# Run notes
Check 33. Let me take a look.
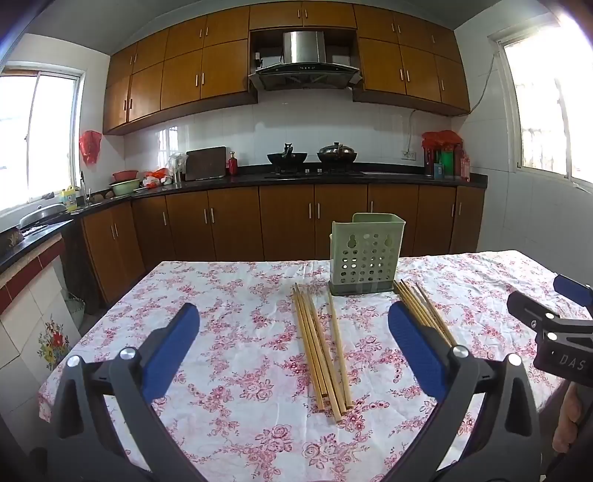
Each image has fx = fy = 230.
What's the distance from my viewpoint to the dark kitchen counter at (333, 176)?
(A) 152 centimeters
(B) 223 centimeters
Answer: (A)
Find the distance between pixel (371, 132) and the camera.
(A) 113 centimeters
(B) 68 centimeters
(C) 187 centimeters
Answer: (C)
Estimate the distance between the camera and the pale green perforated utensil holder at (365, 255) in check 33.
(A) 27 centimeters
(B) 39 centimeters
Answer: (B)
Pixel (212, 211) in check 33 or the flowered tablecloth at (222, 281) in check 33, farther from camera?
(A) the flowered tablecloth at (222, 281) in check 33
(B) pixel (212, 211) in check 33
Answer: (B)
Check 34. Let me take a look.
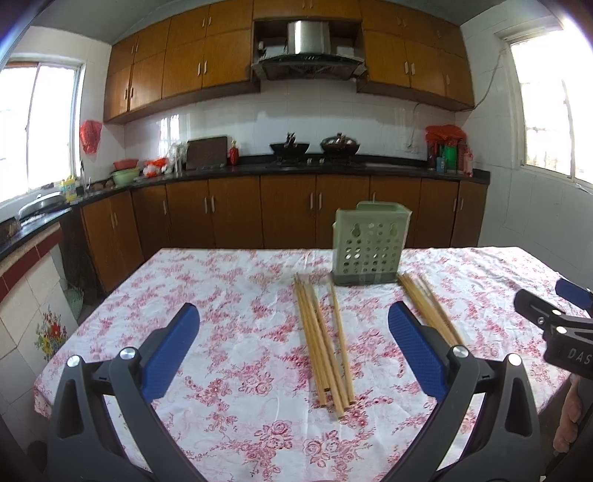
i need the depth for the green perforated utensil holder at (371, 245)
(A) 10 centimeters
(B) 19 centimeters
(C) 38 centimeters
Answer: (C)
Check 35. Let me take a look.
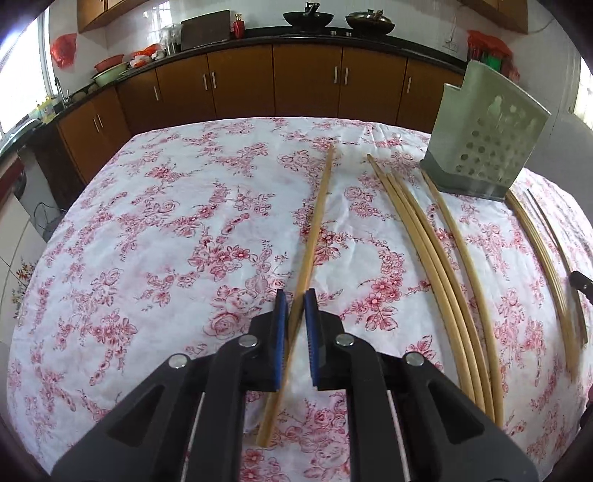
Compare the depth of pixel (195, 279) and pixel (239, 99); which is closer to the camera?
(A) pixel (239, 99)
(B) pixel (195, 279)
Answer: (B)
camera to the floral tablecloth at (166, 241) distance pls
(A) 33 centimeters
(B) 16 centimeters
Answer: (B)
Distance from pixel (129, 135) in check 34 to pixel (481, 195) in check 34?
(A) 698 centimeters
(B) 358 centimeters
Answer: (B)
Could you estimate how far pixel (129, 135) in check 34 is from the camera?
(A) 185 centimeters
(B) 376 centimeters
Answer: (A)
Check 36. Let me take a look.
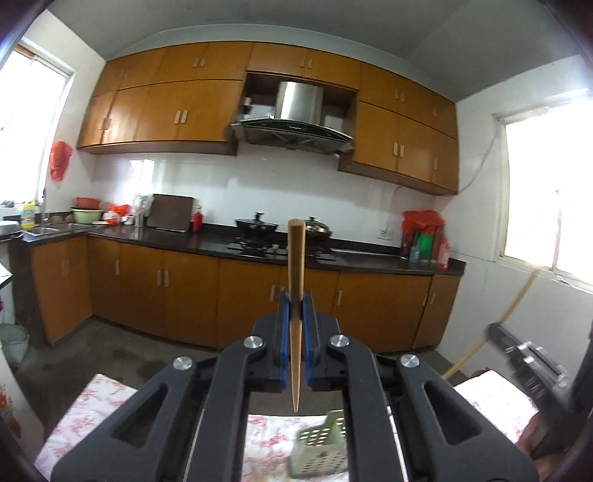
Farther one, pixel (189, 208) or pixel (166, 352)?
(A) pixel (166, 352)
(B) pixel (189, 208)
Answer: (B)
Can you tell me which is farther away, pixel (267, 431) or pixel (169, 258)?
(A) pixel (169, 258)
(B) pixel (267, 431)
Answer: (A)
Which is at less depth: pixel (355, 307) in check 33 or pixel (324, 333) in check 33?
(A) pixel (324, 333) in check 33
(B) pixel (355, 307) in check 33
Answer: (A)
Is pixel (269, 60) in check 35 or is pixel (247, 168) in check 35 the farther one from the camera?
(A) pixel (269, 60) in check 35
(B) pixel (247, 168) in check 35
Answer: (A)
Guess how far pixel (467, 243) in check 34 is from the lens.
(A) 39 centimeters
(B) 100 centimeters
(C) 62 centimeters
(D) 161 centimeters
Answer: (D)
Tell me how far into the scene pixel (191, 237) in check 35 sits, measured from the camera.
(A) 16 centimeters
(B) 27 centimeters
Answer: (A)
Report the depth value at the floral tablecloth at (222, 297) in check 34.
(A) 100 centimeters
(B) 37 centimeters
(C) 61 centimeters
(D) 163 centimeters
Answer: (B)
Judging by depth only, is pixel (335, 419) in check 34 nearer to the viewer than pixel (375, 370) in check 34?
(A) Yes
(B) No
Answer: (A)
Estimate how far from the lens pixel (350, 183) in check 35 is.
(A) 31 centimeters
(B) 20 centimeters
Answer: (B)
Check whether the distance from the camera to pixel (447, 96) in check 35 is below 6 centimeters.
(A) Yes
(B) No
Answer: (B)
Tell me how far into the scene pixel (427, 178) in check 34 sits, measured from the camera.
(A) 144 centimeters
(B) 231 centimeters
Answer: (A)
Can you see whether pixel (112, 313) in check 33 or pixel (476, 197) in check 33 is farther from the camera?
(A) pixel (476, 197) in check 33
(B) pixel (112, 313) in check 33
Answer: (A)
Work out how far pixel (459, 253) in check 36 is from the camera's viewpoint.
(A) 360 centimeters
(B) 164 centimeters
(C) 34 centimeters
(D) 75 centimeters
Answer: (B)
